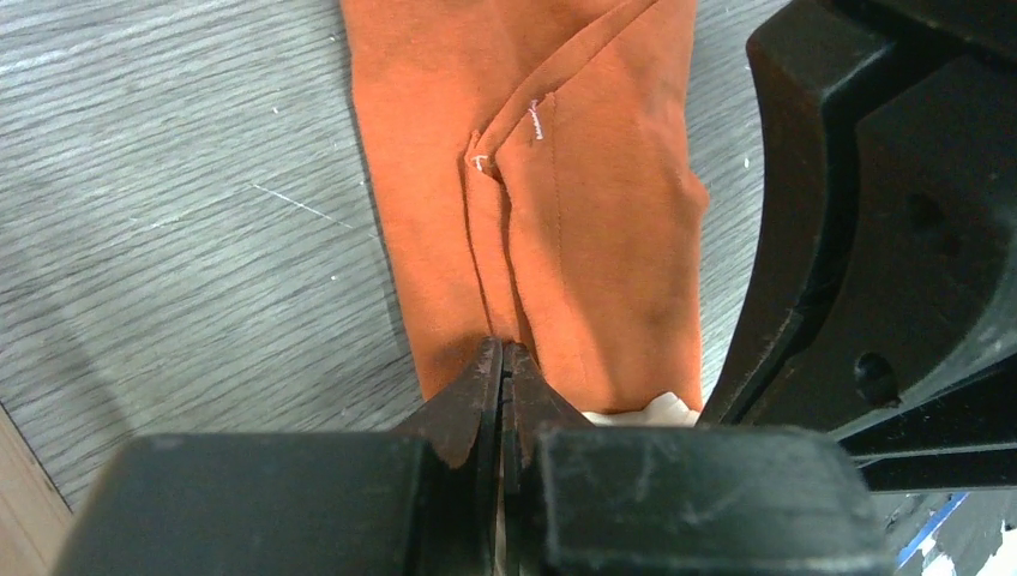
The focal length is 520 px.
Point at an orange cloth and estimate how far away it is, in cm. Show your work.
Position in the image: (521, 93)
Endpoints: (378, 206), (705, 206)
Span in the image = 705 - 378 = 327 px
Actual span: about 9.8 cm
Depth = focal length * actual span / span in the image = 520 * 9.8 / 327 = 15.6 cm
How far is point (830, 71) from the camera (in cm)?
6.7
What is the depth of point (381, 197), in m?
0.136
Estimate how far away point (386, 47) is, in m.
0.133
